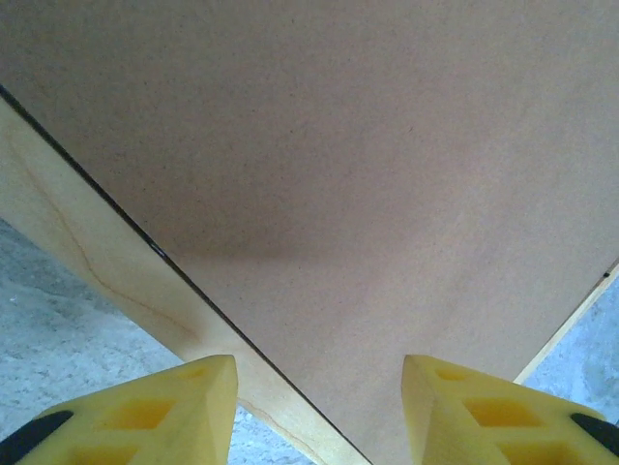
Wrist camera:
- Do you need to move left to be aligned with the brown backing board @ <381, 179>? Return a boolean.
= false
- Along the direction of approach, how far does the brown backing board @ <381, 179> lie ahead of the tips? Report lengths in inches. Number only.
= 2
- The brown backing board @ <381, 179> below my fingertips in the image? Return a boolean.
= false
